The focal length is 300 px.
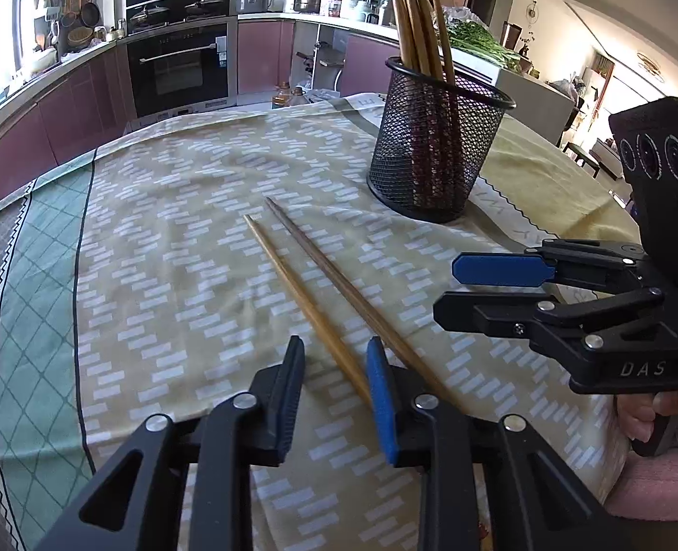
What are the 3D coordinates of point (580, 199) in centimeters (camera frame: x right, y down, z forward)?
(31.8, -9.7, 28.1)

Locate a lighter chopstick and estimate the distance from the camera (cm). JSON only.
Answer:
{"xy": [303, 302], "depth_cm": 14.4}

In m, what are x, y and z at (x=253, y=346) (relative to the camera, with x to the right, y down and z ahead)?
(-0.038, 0.032, 0.126)

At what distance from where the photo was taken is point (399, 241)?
0.180 meters

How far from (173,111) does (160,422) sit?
2459 mm

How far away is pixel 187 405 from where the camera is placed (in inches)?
4.07

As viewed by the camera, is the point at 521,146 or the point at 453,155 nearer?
the point at 453,155

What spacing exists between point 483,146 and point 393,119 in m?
0.061

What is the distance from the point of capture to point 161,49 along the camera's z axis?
4.318ft

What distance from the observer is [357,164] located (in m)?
0.232

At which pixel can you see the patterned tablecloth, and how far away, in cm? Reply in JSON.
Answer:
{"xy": [178, 230], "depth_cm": 16.2}

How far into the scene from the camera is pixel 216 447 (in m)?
0.057

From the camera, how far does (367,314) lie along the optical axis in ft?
0.477

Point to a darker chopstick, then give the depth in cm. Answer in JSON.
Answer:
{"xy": [351, 297], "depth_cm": 15.0}

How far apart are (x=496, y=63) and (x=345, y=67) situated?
0.828 meters

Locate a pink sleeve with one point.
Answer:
[668,470]

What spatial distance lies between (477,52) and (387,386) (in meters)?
0.928

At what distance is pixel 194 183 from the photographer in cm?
19.1

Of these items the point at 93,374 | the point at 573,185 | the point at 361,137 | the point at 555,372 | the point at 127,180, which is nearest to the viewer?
the point at 93,374

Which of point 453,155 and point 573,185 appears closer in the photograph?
point 453,155

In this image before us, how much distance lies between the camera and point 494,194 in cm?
24.0
